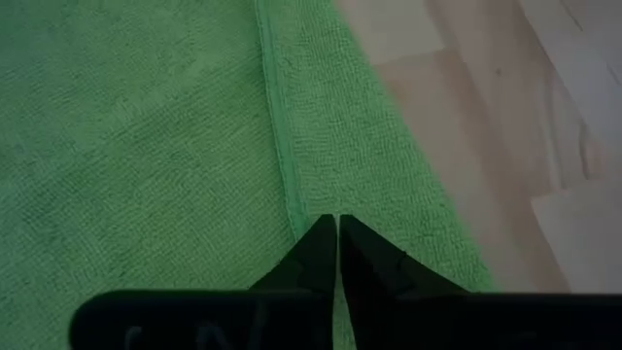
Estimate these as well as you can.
**What is the true 3D distance from point (426, 263) to point (71, 201)?**
approximately 128 mm

**Estimate how far from the lens point (55, 34) is.**
approximately 129 mm

**distance from point (263, 230) to point (304, 122)?**
approximately 44 mm

